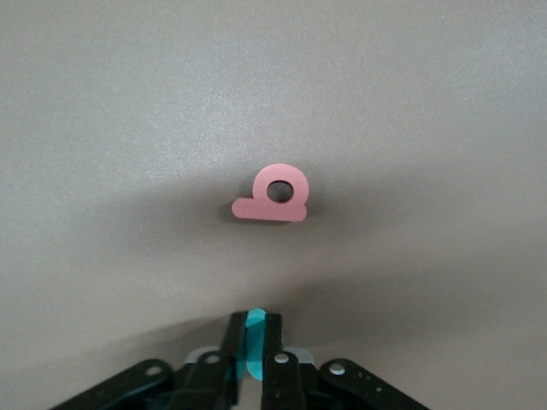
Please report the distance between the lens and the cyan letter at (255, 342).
14.9 cm

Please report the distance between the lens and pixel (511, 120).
15.7 cm

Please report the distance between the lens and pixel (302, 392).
9.3 cm

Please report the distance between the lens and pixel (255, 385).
16.2 cm

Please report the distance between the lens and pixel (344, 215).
15.6 cm

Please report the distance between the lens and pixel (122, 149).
14.5 cm

